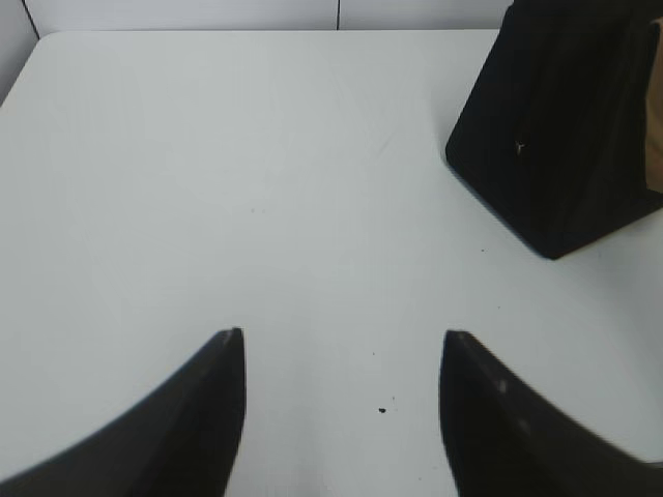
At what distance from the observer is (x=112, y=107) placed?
22.89 inches

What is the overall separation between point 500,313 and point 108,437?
36.6cm

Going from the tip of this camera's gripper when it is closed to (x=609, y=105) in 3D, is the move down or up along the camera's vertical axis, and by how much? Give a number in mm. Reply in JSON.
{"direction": "up", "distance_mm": 120}

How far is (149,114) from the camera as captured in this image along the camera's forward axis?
572 mm

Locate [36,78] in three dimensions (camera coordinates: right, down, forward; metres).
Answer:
(-0.356, -0.185, 0.621)

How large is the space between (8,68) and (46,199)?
271mm

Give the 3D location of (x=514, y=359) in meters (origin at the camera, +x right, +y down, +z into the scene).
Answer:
(0.134, 0.094, 0.375)

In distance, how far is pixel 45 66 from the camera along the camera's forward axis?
0.64 m

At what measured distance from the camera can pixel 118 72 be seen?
629 millimetres

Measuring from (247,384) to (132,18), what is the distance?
0.56 metres

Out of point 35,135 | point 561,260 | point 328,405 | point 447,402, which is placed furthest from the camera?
point 35,135

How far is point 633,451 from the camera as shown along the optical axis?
333mm

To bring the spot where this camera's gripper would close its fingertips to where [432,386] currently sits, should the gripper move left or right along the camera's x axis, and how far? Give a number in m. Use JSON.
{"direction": "right", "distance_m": 0.069}

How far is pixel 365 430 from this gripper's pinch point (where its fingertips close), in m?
0.24

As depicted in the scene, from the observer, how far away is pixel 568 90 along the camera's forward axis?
0.38 metres

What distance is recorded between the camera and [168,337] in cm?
38.5

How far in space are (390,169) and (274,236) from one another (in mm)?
142

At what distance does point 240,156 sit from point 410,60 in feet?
0.88

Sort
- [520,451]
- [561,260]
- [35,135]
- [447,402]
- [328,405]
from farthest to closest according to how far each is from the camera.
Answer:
1. [35,135]
2. [561,260]
3. [328,405]
4. [447,402]
5. [520,451]

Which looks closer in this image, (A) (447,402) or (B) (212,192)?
(A) (447,402)

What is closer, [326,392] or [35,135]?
[326,392]

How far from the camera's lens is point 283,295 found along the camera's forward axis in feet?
1.35

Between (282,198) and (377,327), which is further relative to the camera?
(282,198)

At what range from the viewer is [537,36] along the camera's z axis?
387 millimetres

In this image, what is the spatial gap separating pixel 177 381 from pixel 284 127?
486 mm

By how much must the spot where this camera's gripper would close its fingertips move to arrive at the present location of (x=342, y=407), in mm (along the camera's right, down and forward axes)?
(5, 89, 229)

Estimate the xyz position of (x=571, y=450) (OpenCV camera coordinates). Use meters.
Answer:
(0.033, 0.031, 0.072)
